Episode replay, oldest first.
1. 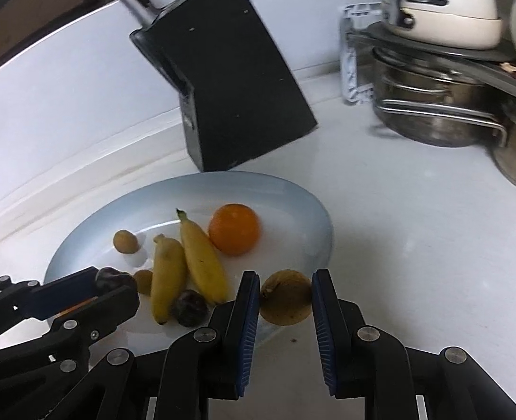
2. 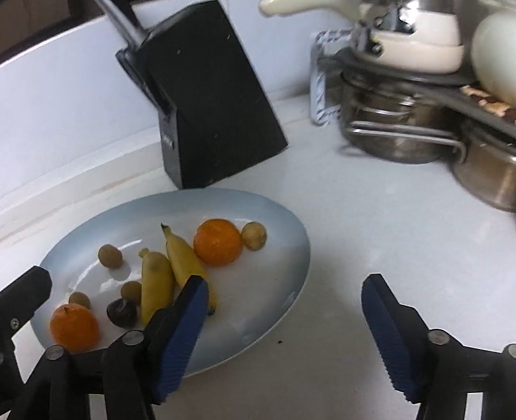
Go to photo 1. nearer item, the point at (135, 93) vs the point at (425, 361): The point at (425, 361).
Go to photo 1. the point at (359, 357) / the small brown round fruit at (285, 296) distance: 2.1 inches.
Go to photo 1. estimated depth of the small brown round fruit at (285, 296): 4.9 inches.
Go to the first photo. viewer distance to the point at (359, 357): 2.8 inches.
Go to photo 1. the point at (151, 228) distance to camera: 12.3 inches.
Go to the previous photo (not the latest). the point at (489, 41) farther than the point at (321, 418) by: 2.5 inches.
